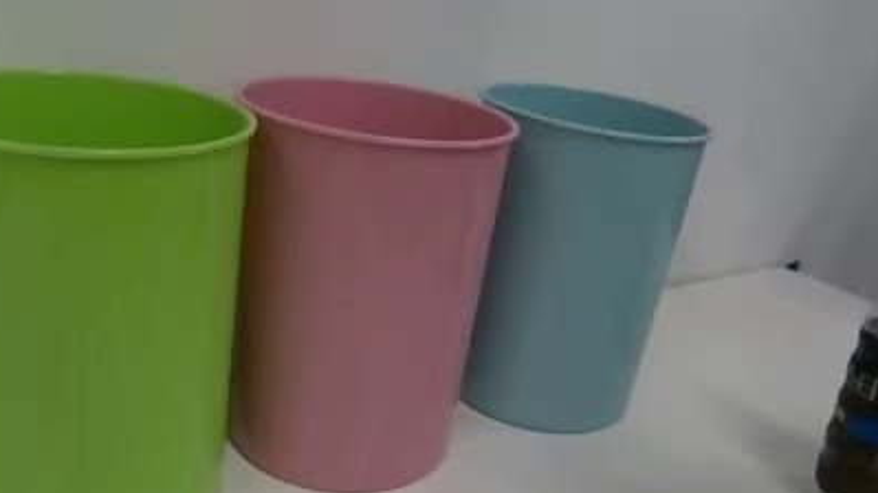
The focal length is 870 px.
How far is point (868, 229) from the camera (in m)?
1.156
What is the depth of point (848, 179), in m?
1.086
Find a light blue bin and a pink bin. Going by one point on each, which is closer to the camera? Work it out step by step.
Light blue bin: pixel (590, 214), depth ≈ 55.9 cm
Pink bin: pixel (364, 245), depth ≈ 45.5 cm
Comparison: 45.5 < 55.9
Closer to the camera: pink bin
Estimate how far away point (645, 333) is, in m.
0.620
